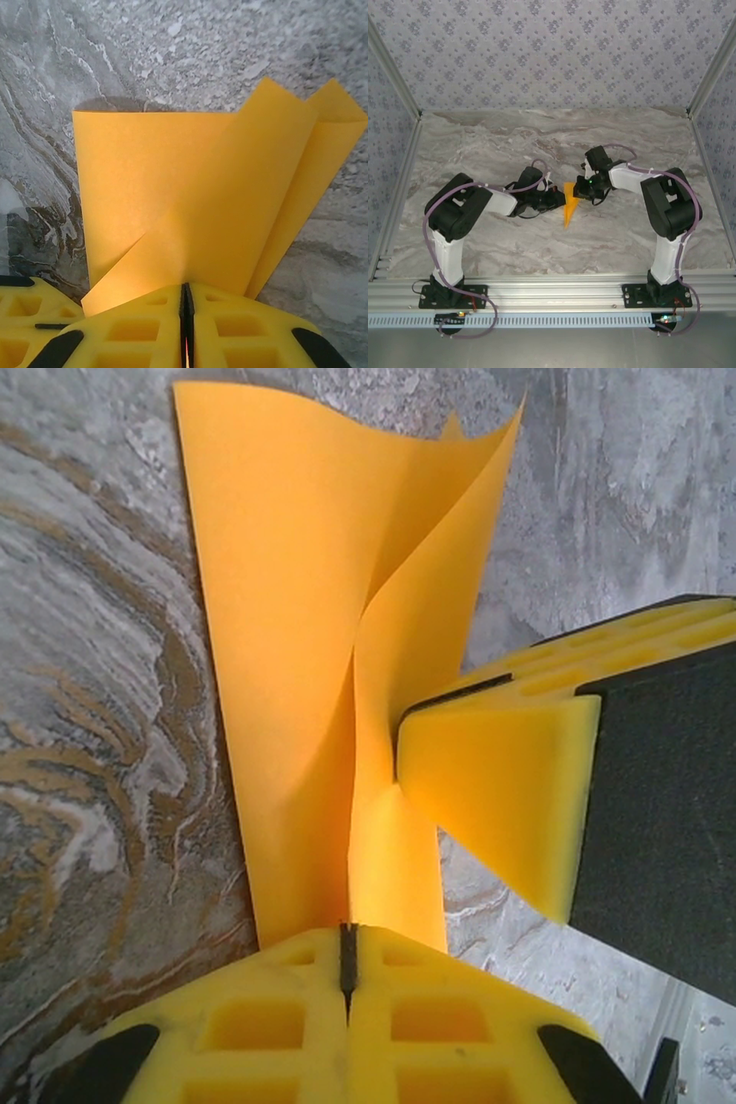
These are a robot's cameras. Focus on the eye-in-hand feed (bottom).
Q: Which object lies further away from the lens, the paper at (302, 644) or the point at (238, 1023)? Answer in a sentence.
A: I think the paper at (302, 644).
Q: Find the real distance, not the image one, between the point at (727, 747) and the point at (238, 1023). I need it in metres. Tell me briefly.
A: 0.070 meters or so.
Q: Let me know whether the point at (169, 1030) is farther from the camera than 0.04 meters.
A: Yep
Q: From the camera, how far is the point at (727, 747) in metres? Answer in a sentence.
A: Its depth is about 0.079 meters.
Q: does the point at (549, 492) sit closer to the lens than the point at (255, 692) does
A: Nope
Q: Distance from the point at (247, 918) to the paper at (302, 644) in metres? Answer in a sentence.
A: They're about 0.041 meters apart.
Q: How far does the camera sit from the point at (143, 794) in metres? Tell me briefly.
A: Roughly 0.071 meters from the viewpoint.
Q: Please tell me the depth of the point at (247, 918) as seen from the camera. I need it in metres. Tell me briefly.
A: Depth: 0.087 meters.
